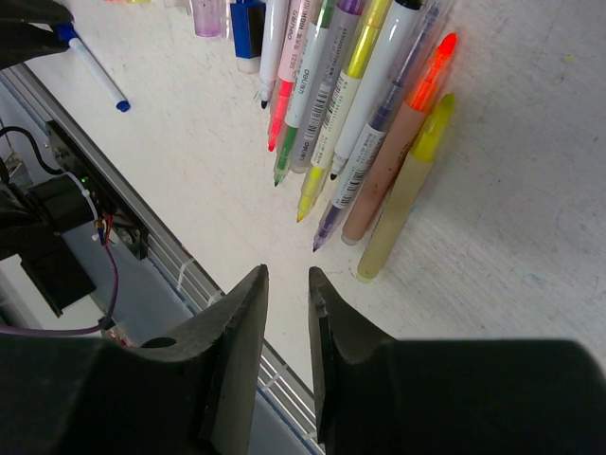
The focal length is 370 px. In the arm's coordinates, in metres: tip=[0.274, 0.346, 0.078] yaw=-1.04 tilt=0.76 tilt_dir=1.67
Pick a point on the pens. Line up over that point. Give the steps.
Pens: at (350, 114)
Spot straight below the gripper: (358, 223)
Gap right in the image: about -0.009 m
Gap up in the image: about 0.052 m
Image right, in the arm's axes = (cos(yaw), sin(yaw)) = (cos(-1.04), sin(-1.04)) = (0.506, -0.862)
Image up, in the arm's axes = (-sin(yaw), cos(yaw)) = (0.862, 0.506)
Move = gap right * image right + gap up * image up = -0.009 * (0.506, -0.862) + 0.052 * (0.862, 0.506) = (0.040, 0.034) m
Target = tip + move = (0.274, 0.346) + (0.040, 0.034) = (0.314, 0.380) m
Distance to move = sqrt(0.040^2 + 0.034^2) = 0.052 m
Lined up already (within 0.02 m)? 0.052 >= 0.02, so no
